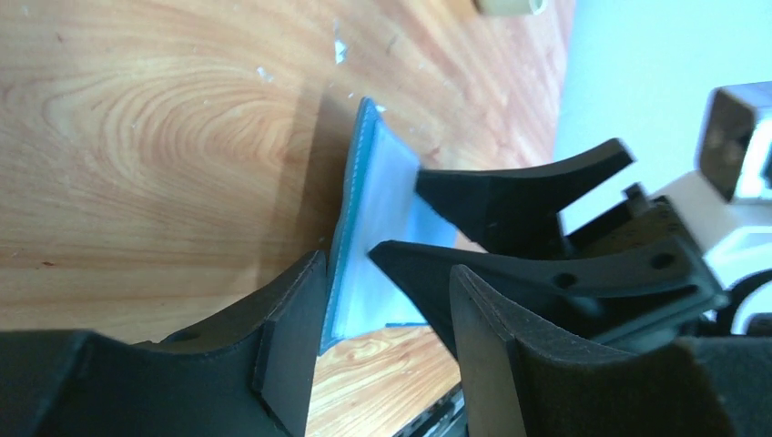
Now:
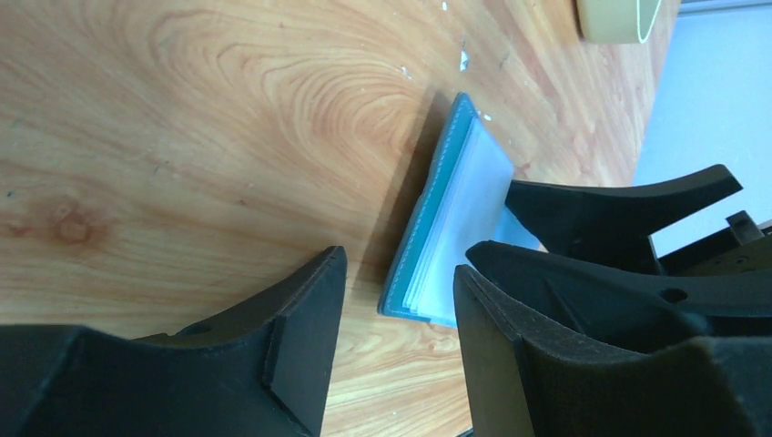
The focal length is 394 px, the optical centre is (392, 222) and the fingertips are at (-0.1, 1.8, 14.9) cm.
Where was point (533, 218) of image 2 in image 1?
[446, 205]
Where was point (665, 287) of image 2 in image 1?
[556, 272]
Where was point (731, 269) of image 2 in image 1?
[623, 243]
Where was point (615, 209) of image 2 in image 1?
[523, 190]
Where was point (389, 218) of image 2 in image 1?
[282, 239]
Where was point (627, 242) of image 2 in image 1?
[538, 221]
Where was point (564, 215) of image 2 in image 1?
[476, 200]
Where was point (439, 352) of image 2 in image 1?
[361, 359]
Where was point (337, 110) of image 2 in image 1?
[173, 131]
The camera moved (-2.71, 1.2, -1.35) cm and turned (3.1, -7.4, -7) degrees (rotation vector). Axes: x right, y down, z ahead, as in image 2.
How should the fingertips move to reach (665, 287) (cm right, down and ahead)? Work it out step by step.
Match in image 1: (556, 272)
Lens distortion: small
Corrected for the turn = (556, 272) rotated by (-3.1, 7.4, 7) degrees = (612, 322)
Disparity in x = 612 - 665 = -53 px
Pixels from centre = 612 - 392 = 220 px
Depth = (focal length * move right - pixels from centre * move ahead) / disparity = (394 * (-2.71) - 220 * (-1.35)) / (-53) = (-1067.74 - (-297)) / (-53) = -770.74 / (-53) = 14.5 cm
Right of the camera = (x - centre x) * depth / focal length = (665 - 392) * 14.5 / 394 = 10.0 cm
Down from the camera = (y - centre y) * depth / focal length = (287 - 222) * 14.5 / 394 = 2.4 cm
Offset = (right, down, depth) - fingertips = (10.0, 2.4, 14.5) - (-0.1, 1.8, 14.9) = (10.1, 0.6, -0.4) cm
Between the fingers? no
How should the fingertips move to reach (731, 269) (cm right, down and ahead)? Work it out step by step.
Match in image 1: (623, 243)
Lens distortion: small
Corrected for the turn = (623, 243) rotated by (-3.1, 7.4, 7) degrees = (693, 301)
Disparity in x = 693 - 731 = -38 px
Pixels from centre = 693 - 392 = 301 px
Depth = (focal length * move right - pixels from centre * move ahead) / disparity = (394 * (-2.71) - 301 * (-1.35)) / (-38) = (-1067.74 - (-406.35)) / (-38) = -661.39 / (-38) = 17.4 cm
Right of the camera ~ 15.2 cm
Down from the camera ~ 2.1 cm
Offset = (right, down, depth) - fingertips = (15.2, 2.1, 17.4) - (-0.1, 1.8, 14.9) = (15.3, 0.3, 2.5) cm
Between the fingers? no
